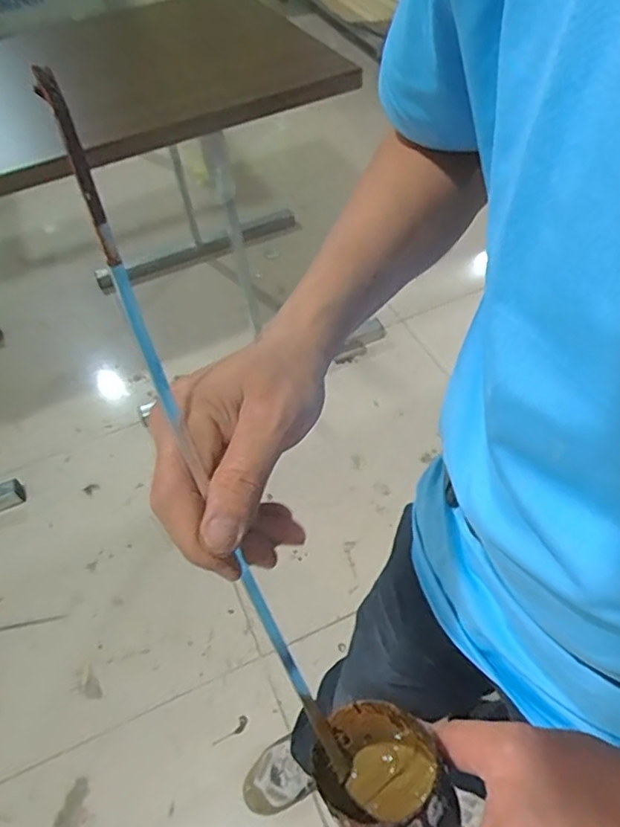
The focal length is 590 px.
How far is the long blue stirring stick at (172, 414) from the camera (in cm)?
26.3
